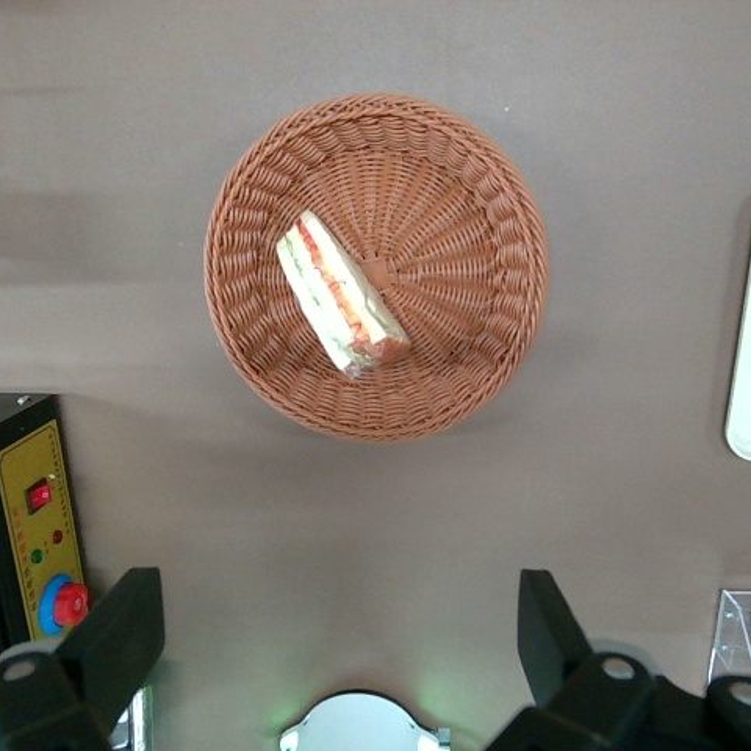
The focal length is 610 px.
Q: What tool-frame translation puts the tip on the basket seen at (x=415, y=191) in centimeters? Leave out the unit. Positive means right and down and forward.
A: 3.6, -15.7, 40.0
